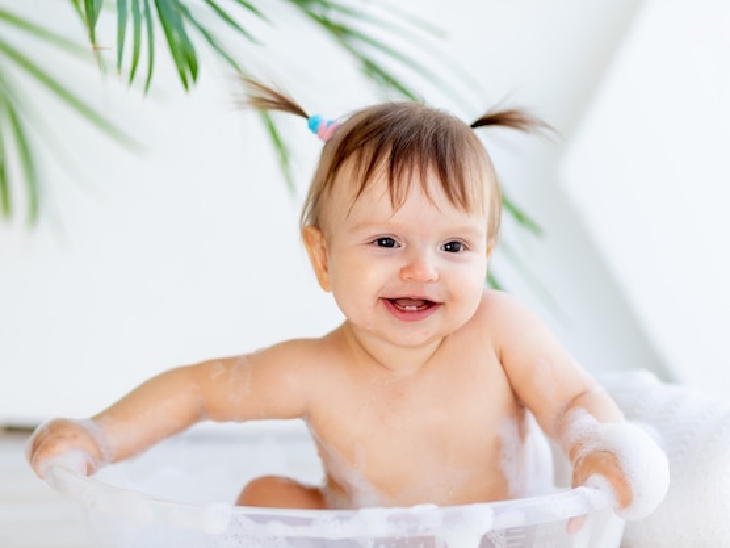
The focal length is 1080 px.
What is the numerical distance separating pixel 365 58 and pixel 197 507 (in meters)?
0.67

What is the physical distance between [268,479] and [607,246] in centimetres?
107

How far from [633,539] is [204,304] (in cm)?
102

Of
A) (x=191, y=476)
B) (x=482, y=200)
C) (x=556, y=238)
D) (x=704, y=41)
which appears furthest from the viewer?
(x=556, y=238)

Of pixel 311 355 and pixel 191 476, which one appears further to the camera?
pixel 191 476

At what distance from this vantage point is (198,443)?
54.0 inches

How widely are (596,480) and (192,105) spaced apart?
1.19 meters

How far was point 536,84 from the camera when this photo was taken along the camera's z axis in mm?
1964

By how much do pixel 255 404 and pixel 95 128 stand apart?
90cm

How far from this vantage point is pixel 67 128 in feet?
6.00

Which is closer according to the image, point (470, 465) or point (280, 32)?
point (470, 465)

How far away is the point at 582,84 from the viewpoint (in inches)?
77.9

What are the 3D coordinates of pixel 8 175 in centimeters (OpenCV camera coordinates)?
(-60, -16, 181)

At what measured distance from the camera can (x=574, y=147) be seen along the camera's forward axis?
6.23ft

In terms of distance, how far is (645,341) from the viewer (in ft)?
6.92

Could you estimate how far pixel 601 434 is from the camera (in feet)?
2.96

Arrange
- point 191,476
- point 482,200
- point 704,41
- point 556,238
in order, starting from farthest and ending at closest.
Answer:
point 556,238 → point 704,41 → point 191,476 → point 482,200

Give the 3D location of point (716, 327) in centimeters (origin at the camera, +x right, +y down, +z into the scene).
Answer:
(59, 9, 182)

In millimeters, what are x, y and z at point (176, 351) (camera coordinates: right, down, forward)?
(-333, 137, 1918)

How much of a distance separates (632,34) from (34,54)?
99 centimetres

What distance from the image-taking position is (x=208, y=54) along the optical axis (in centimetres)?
176

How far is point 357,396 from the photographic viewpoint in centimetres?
105

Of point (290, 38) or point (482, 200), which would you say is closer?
point (482, 200)
